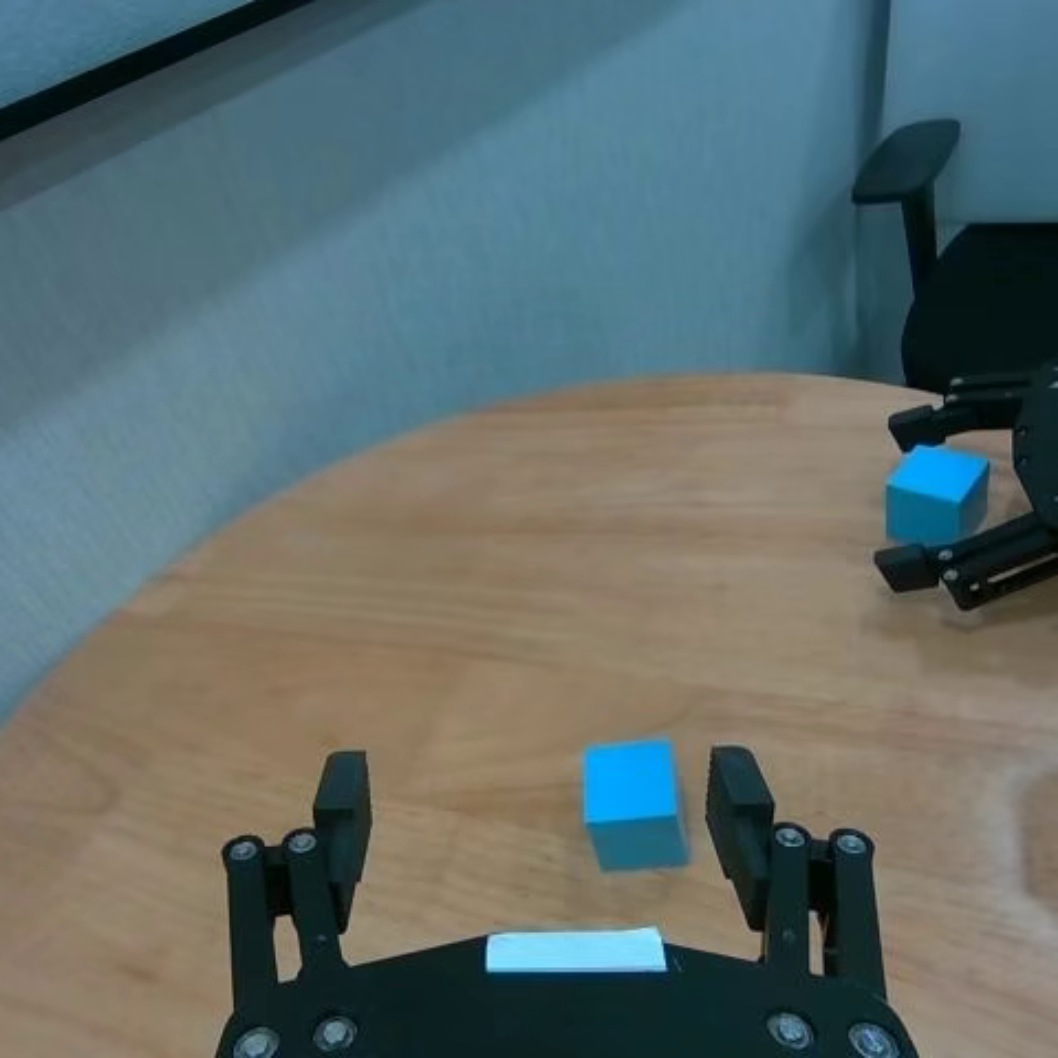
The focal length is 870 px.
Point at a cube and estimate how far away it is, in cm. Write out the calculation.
Location: (633, 810)
Opposite edges: (627, 744), (640, 867)
Apparent span = √((640 - 627)² + (867 - 744)²) = 124 px
Real span ≈ 4.0 cm
Distance = focal length × real span / apparent span = 870 × 4.0 / 124 = 28.1 cm
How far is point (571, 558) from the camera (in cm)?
42.4
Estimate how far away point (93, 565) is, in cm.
49.4
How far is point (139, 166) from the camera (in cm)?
46.4
